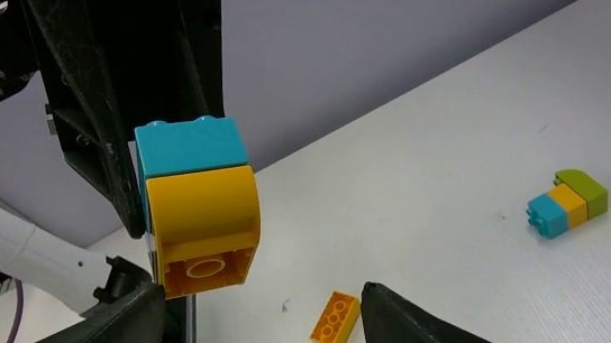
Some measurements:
Viewed in portrait after a clockwise quarter-turn, does the cyan lego located at (548, 216) lie toward the bottom or top?
Answer: bottom
On a mirror-reversed display of this view, which side of the yellow-orange lego located at (336, 323) would the cyan lego located at (548, 216) show up on, left or right?
Answer: left
